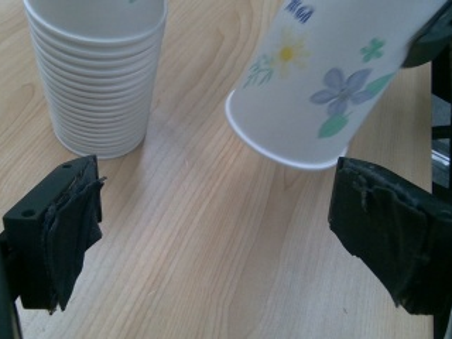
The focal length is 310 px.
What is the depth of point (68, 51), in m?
0.15
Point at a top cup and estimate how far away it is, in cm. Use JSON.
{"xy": [84, 21], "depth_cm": 13.6}
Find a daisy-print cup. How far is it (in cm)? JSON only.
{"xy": [325, 64], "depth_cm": 12.2}
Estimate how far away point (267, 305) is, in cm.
19.6
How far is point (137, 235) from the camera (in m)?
0.20
